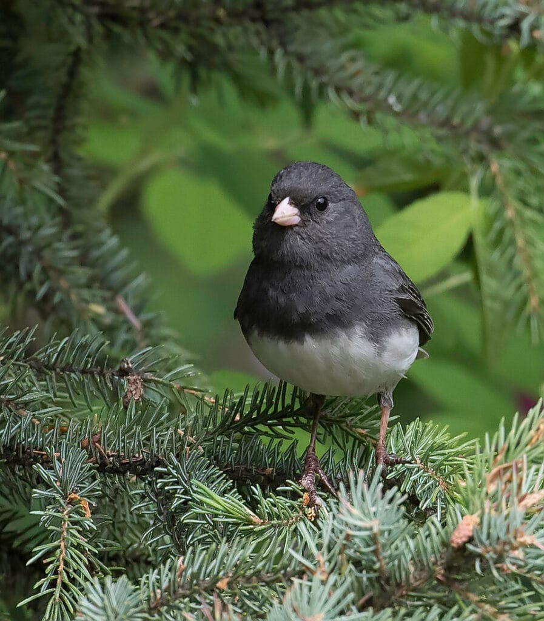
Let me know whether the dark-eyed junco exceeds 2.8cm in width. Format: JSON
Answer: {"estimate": true}
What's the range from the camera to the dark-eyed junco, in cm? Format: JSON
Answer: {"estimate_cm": 34.5}
